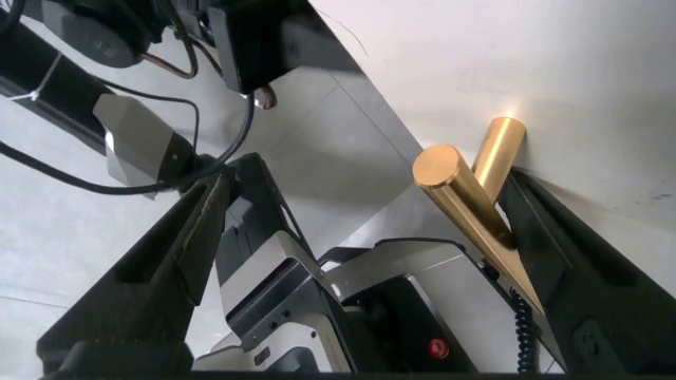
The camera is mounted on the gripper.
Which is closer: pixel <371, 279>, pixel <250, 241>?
Pixel <250, 241> is the nearer one.
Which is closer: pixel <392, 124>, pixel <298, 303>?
Pixel <298, 303> is the nearer one.
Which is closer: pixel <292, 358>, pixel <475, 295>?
Pixel <292, 358> is the nearer one.
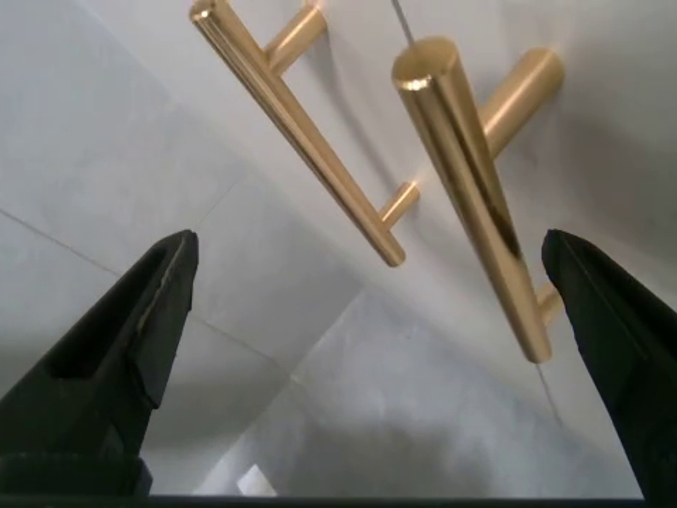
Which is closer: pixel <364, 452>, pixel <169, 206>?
Pixel <169, 206> is the nearer one.
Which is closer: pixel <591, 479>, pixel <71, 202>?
Pixel <71, 202> is the nearer one.
